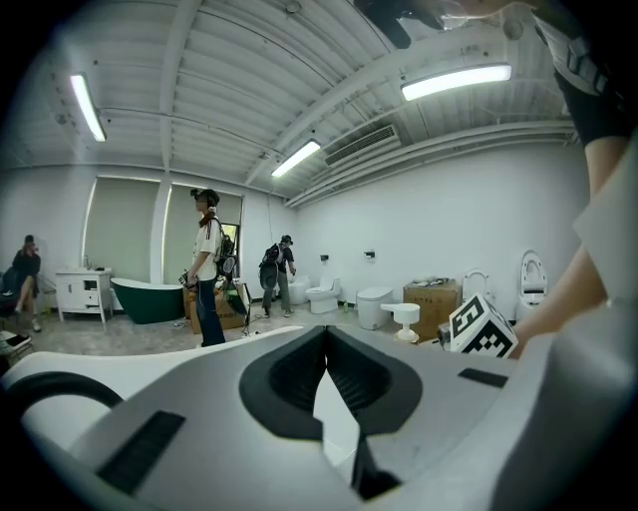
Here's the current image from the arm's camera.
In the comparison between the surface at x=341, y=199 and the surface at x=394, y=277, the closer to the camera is the surface at x=394, y=277.
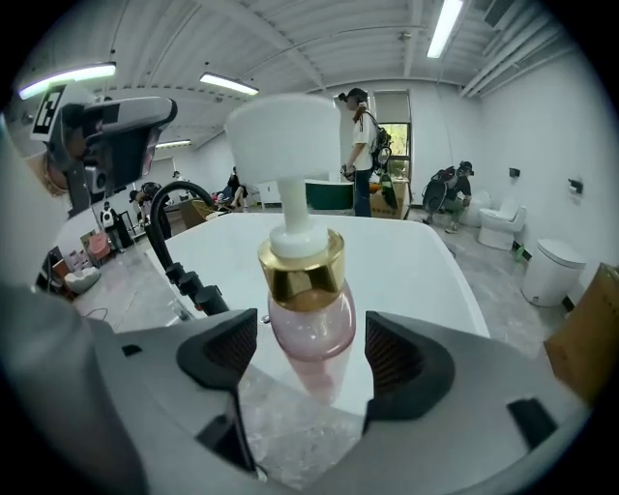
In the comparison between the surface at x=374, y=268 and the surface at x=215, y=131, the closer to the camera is the surface at x=374, y=268.
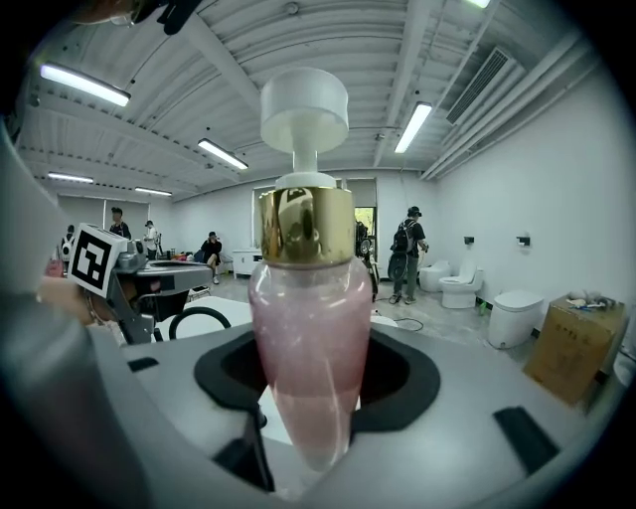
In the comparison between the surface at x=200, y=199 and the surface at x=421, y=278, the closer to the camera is the surface at x=421, y=278.
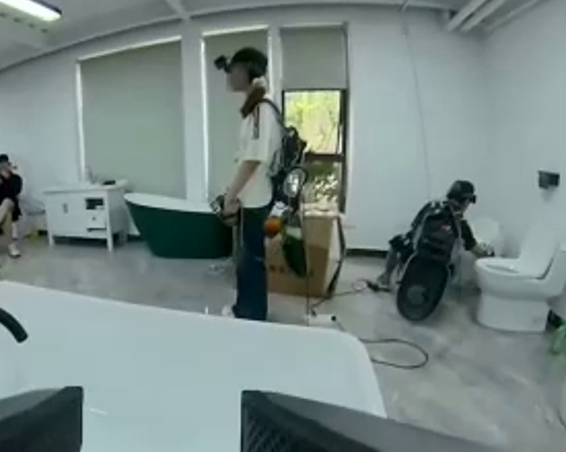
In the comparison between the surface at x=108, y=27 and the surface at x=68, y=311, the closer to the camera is the surface at x=68, y=311.
